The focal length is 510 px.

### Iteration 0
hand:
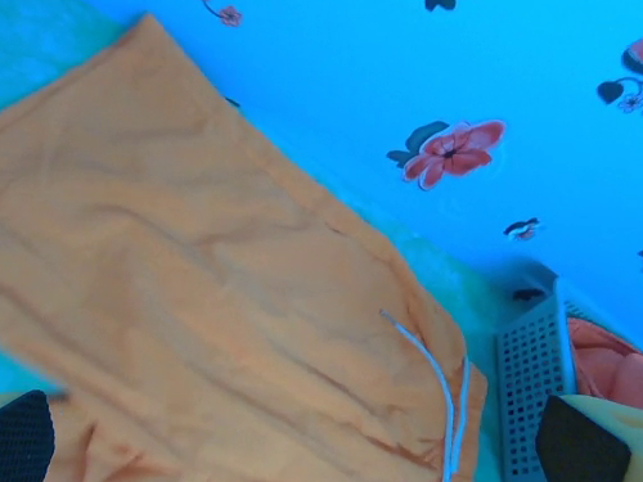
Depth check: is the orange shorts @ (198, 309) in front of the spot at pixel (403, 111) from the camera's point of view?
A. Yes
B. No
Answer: A
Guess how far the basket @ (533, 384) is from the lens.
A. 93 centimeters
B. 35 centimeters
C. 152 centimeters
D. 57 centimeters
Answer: D

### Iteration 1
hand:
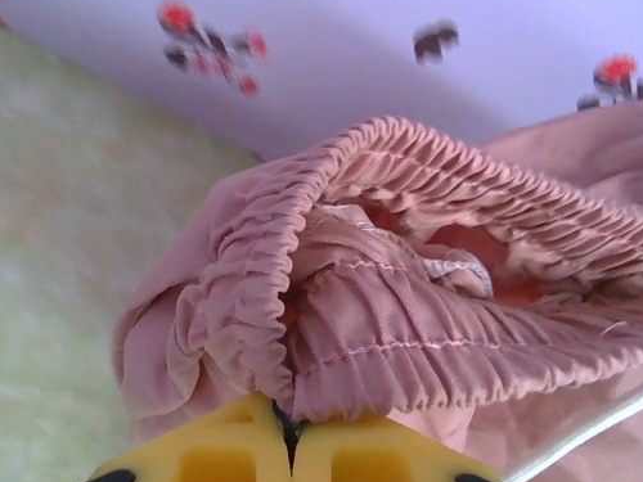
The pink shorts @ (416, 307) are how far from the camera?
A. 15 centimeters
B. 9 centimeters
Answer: B
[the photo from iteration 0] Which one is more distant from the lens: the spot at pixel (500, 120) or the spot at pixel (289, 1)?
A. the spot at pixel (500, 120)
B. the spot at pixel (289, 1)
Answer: A
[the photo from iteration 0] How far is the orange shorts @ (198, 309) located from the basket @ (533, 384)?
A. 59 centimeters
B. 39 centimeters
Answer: B
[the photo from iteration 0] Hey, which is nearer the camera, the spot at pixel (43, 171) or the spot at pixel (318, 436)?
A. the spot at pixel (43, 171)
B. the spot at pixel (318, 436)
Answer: A
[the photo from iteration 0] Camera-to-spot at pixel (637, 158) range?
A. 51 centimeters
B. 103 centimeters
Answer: A
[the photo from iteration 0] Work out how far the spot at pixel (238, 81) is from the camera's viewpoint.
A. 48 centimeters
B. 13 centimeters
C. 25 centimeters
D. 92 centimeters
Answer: A
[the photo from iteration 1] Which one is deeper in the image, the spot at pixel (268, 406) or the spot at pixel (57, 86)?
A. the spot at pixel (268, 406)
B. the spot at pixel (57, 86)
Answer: B
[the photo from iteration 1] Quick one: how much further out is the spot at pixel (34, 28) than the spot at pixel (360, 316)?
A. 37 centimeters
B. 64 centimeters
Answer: A
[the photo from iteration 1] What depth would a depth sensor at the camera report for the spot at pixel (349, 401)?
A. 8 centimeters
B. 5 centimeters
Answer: A
